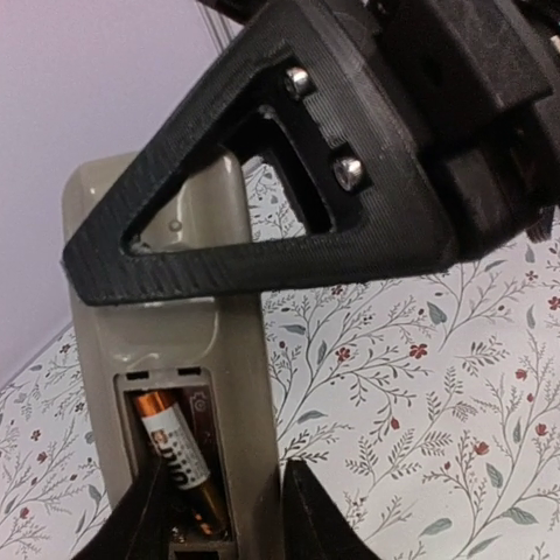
**Question:** need to line the fingers up with the orange-red battery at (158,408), which way, left or right?
**Answer:** Left.

